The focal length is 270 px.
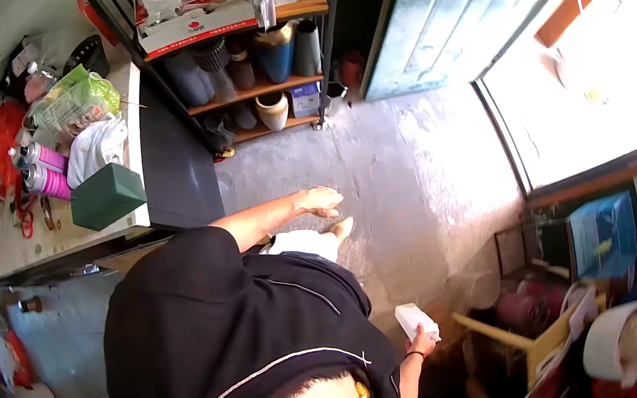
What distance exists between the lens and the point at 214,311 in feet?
0.560

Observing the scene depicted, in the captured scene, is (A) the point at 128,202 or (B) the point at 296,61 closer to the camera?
(A) the point at 128,202

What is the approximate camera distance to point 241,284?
23.2 cm

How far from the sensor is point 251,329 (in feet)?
0.606

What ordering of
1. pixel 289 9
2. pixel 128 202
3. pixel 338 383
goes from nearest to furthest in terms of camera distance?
pixel 338 383
pixel 128 202
pixel 289 9

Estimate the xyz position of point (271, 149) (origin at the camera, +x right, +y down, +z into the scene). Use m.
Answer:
(-0.252, -0.263, 1.415)

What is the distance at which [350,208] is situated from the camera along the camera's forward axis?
1414 mm

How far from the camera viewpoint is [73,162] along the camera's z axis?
1.462 ft

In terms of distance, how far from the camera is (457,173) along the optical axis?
1.456 metres

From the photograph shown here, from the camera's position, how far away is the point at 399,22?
870 mm

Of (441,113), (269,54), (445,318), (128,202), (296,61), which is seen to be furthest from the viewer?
(441,113)

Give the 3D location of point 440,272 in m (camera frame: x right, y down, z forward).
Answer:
(0.678, 0.417, 1.370)

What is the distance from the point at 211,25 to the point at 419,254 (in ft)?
5.530

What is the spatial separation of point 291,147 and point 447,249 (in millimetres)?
1040

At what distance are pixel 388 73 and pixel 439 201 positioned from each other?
0.751 metres

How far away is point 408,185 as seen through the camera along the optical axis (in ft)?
4.724

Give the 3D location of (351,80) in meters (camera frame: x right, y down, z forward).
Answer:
(0.184, -0.660, 1.414)

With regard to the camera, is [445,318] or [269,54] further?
[445,318]

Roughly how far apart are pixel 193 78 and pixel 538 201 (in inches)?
77.94

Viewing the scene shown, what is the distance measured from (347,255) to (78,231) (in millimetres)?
1195

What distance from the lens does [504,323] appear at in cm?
101.6

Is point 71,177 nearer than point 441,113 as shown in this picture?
Yes

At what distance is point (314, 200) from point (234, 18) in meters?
1.239
